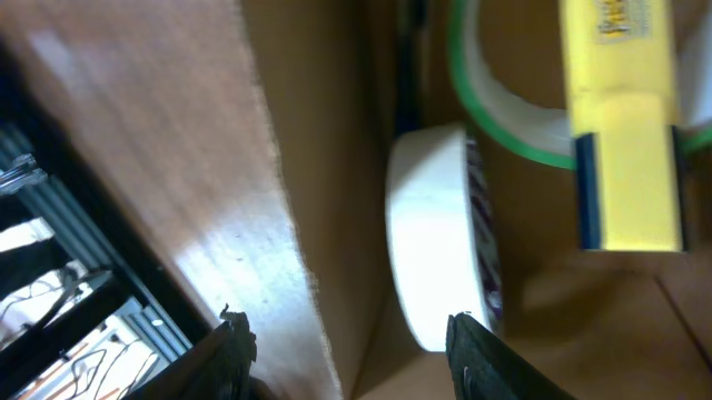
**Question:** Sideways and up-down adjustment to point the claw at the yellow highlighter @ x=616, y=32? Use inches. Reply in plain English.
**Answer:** Needs 3.0 in to the right and 2.8 in up to point at the yellow highlighter.

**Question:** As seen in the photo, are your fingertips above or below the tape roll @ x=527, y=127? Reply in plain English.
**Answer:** In the photo, the fingertips are below the tape roll @ x=527, y=127.

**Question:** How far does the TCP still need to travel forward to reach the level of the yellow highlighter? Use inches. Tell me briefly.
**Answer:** 1.7 in ahead.

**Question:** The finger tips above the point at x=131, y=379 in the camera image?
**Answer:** Yes.

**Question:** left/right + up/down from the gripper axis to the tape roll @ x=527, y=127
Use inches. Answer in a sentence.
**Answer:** The sideways and vertical offset from the gripper's axis to the tape roll @ x=527, y=127 is 2.4 in to the right and 1.6 in up.

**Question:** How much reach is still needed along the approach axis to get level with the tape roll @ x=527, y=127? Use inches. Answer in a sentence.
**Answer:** It's 2.1 in.

